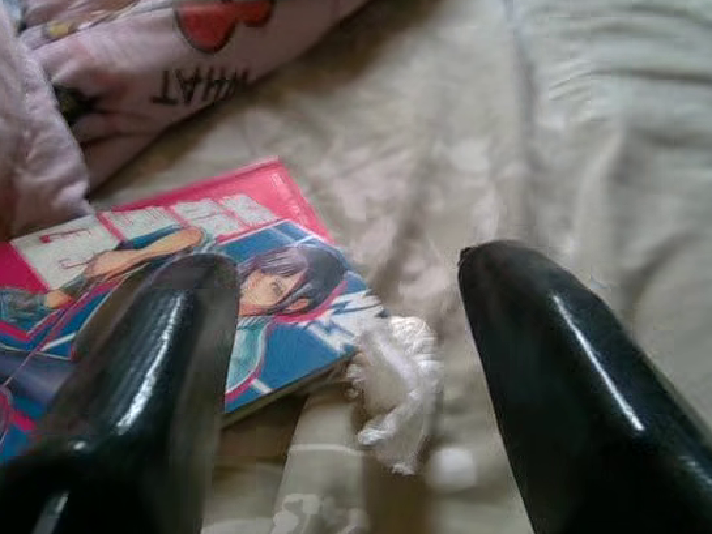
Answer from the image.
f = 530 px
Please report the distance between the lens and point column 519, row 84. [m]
Approximately 0.379 meters
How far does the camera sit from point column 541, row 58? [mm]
Approximately 397 millimeters
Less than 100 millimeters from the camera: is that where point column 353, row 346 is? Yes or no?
No
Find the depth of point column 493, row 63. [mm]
Approximately 394 millimeters
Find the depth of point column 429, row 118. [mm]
Approximately 361 millimeters
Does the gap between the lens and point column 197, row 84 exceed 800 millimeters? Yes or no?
No
